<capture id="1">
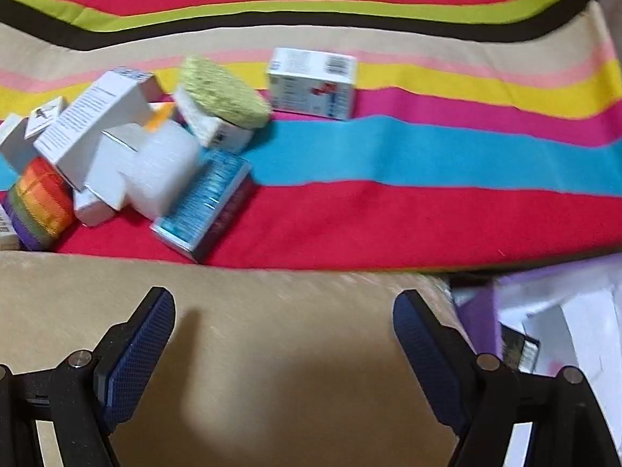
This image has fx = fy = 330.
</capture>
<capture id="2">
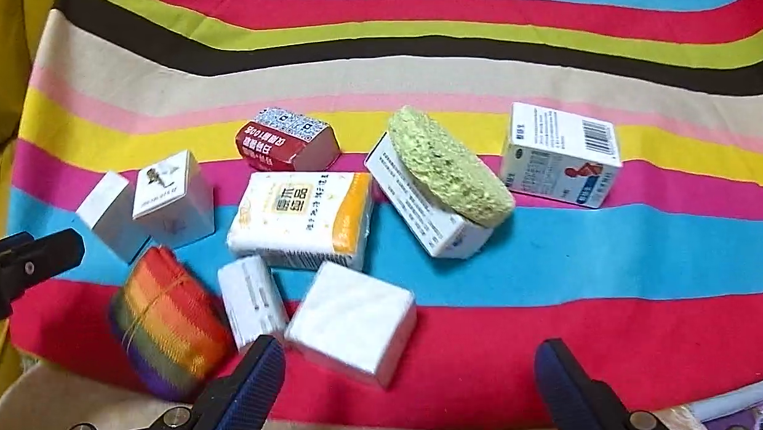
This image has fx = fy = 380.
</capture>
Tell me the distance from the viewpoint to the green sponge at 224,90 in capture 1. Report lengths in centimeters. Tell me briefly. The green sponge at 224,90 in capture 1 sits about 21.6 cm away.
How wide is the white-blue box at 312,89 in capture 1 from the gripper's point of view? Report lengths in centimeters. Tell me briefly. Probably around 6.6 cm.
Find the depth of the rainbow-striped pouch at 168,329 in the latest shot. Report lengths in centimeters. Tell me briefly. 15.1 cm from the camera.
